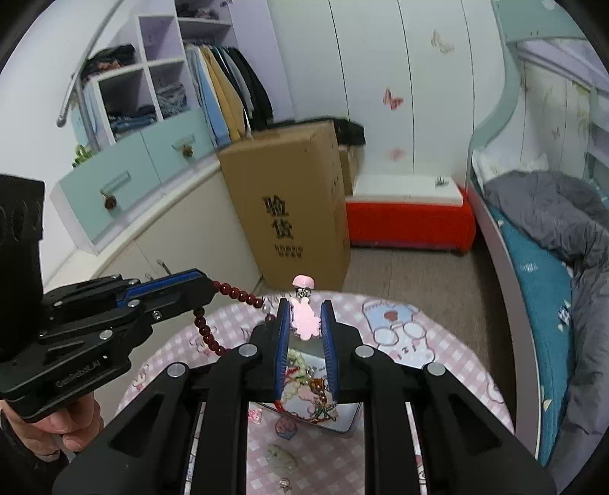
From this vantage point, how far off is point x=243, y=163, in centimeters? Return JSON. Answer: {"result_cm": 86.8}
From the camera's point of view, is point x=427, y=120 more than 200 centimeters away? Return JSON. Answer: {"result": false}
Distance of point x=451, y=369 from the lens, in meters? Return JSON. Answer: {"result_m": 0.218}
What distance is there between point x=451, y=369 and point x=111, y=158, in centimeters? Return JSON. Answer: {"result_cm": 100.0}
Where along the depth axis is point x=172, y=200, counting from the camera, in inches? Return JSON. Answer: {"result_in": 29.3}
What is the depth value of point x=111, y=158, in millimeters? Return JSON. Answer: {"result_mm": 547}
